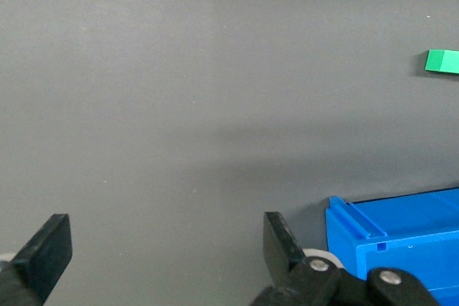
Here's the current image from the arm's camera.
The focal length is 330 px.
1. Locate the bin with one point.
(x=399, y=235)
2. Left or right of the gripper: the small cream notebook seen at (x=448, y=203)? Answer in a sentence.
There isn't a small cream notebook in this view.
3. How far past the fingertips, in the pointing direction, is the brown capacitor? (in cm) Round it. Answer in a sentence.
I don't see a brown capacitor.
